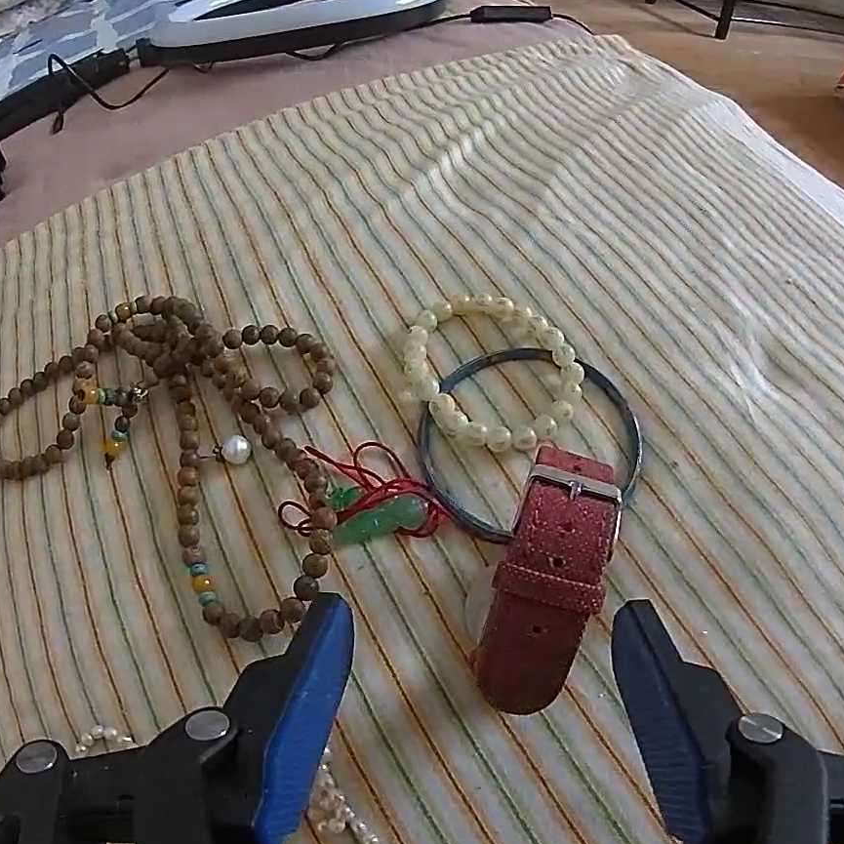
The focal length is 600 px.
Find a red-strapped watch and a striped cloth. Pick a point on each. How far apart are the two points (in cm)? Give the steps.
Red-strapped watch: pixel (546, 583), depth: about 10.8 cm
Striped cloth: pixel (827, 417), depth: about 19.4 cm
Offset in the image plane: about 12.3 cm
Depth offset = 19.4 - 10.8 = 8.6 cm
Straight-line distance = sqrt(offset in the image plane^2 + depth offset^2) = sqrt(12.3^2 + 8.6^2) = 15.0 cm
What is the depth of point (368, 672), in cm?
14.5
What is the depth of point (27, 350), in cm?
19.6
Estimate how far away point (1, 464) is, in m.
0.16
